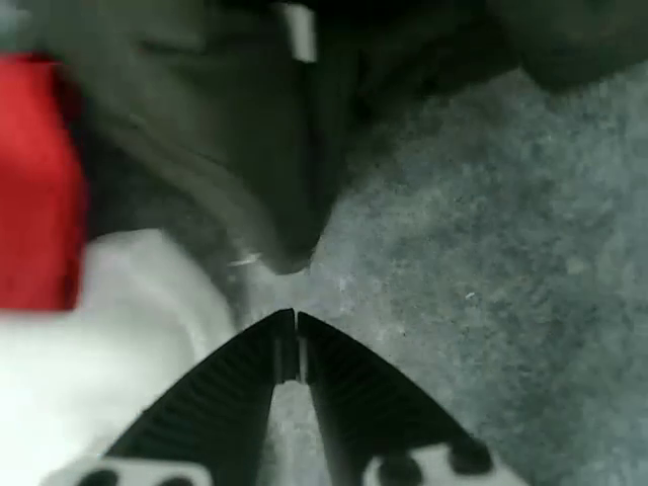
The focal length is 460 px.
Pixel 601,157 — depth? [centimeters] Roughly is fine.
roughly 16 cm

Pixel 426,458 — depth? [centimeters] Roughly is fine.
roughly 8 cm

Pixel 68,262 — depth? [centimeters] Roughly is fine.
roughly 13 cm

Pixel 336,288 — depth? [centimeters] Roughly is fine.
roughly 17 cm

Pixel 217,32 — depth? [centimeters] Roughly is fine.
roughly 11 cm

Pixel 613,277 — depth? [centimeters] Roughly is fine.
roughly 17 cm

